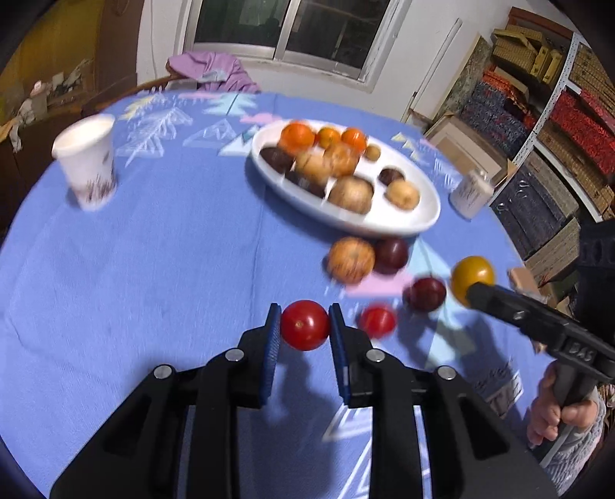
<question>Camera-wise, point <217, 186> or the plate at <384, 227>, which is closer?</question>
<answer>The plate at <384, 227></answer>
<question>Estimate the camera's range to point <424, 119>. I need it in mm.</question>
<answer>About 1267 millimetres</answer>
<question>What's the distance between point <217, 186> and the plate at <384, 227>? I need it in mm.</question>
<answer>About 179 millimetres</answer>
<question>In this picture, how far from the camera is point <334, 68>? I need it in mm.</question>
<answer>About 1108 millimetres</answer>
